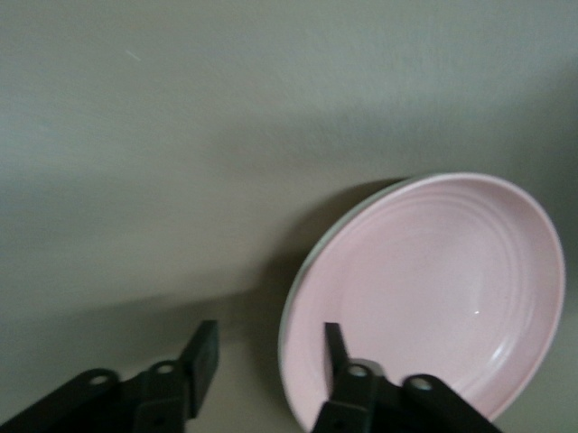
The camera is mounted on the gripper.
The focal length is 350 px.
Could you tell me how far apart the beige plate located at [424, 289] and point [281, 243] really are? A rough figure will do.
102 mm
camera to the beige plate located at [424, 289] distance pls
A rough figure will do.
231 mm
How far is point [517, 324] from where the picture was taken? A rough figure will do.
250 mm
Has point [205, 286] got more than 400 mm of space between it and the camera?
Nope
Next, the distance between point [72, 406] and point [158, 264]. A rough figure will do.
106 mm
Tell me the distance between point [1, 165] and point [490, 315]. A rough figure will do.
308 mm
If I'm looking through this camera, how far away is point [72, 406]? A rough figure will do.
95 mm
